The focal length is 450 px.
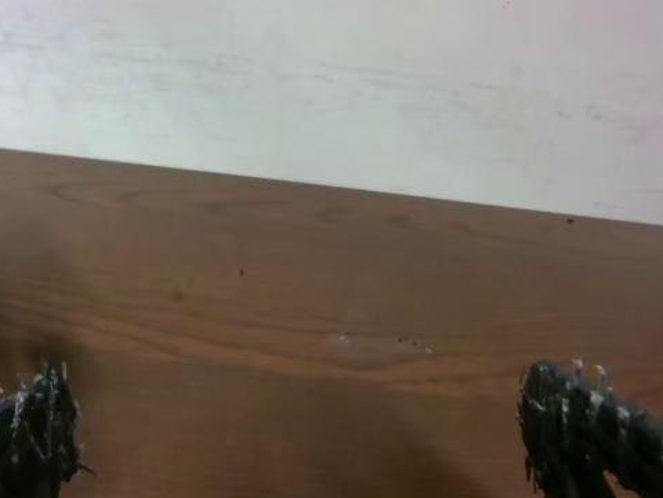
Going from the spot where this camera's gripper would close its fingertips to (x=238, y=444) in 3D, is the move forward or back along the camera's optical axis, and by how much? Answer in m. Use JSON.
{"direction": "forward", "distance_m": 0.172}

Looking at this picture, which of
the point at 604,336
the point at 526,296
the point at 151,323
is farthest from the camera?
the point at 526,296

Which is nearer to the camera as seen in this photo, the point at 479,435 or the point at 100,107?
the point at 479,435

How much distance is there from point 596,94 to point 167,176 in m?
0.548

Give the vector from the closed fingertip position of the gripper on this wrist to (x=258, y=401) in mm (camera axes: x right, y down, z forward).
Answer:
(-39, 68, 202)

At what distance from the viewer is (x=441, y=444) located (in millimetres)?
291

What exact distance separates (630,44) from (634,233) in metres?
0.234

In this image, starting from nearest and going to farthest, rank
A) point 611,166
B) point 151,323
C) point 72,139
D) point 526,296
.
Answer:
point 151,323 → point 526,296 → point 72,139 → point 611,166

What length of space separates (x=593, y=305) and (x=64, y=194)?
58.3 centimetres

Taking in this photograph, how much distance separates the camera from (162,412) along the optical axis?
10.89 inches

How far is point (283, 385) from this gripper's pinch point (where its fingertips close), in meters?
0.227

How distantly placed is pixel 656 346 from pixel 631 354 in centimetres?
3.4

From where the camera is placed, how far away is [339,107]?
0.570 m

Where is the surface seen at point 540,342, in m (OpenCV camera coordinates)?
(0.176, 0.079, 0.396)

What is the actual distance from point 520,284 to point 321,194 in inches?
10.25

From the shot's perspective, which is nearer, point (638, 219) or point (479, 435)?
point (479, 435)

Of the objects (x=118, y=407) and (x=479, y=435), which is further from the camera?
(x=479, y=435)

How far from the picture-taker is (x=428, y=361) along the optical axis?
35.4 centimetres

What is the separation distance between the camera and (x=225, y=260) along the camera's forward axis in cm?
43.2

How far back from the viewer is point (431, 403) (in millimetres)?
319

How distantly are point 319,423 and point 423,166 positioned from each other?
412mm

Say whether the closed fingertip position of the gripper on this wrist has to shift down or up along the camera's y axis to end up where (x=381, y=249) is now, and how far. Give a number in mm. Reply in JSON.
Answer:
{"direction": "up", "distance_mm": 34}

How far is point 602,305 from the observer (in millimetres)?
462

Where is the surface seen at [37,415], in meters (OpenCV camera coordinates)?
(-0.056, 0.032, 0.080)

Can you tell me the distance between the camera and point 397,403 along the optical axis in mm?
314

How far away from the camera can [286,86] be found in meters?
0.556

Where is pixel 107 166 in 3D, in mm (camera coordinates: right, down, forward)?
(-307, -113, 584)
